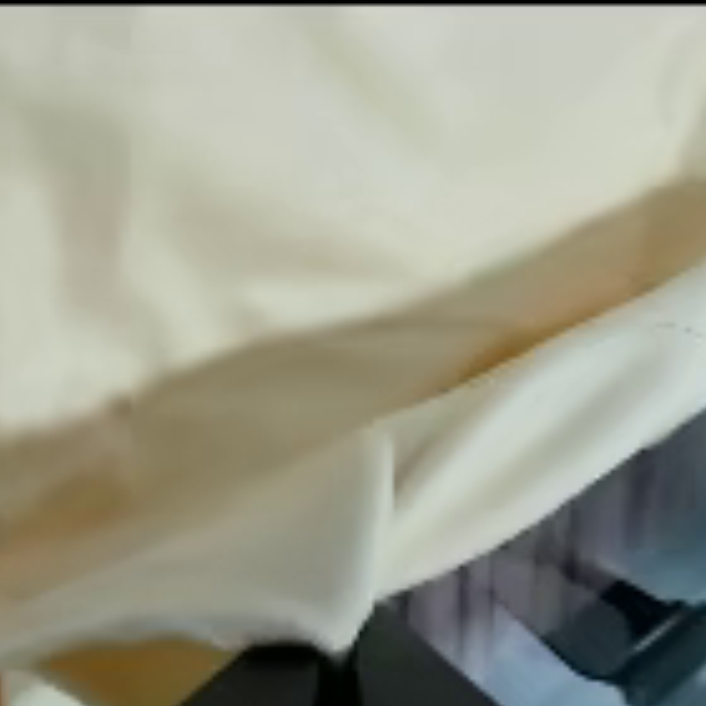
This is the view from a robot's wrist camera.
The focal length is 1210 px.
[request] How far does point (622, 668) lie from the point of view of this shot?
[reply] Roughly 57.1 cm from the viewpoint.
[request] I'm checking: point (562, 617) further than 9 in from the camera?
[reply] Yes
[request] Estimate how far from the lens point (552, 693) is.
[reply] 52.4 cm.
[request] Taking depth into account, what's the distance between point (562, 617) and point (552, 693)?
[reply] 3.7 cm
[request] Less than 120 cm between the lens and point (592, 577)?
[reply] Yes
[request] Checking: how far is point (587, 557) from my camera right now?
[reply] Close to 51.4 cm.
